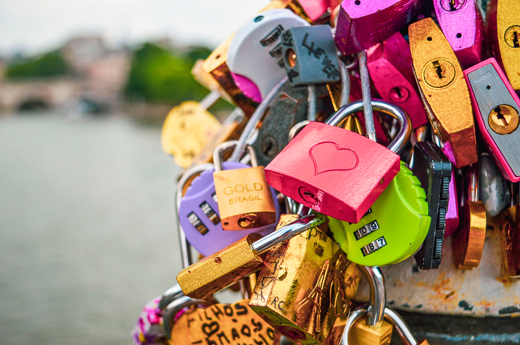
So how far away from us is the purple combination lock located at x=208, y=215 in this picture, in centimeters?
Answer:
24.9 cm.
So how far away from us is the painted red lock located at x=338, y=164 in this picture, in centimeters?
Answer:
20.5 cm.
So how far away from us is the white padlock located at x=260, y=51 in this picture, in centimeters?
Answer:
26.0 cm.
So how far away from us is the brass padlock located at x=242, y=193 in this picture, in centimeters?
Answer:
23.6 cm.
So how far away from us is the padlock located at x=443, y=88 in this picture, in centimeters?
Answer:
21.6 cm.
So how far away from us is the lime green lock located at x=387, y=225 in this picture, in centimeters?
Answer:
21.2 cm.
